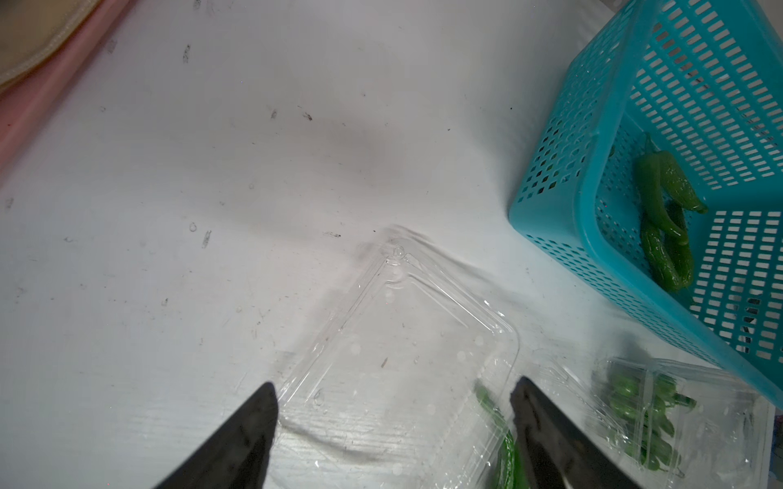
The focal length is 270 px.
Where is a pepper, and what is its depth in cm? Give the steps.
Position in the image: (662, 265)
Opposite edges: (641, 221), (672, 291)
Span in pixels = sqrt((672 - 641)^2 + (291 - 221)^2) = 77 px
True span: about 8.2 cm
Depth = focal length * true span / span in pixels = 270 * 8.2 / 77 = 28.8 cm
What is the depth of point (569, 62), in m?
0.298
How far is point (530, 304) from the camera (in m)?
0.273
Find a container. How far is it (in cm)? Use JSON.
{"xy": [384, 421], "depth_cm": 22.2}
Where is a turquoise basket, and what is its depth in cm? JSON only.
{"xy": [678, 73], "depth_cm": 26.0}
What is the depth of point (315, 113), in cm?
21.0
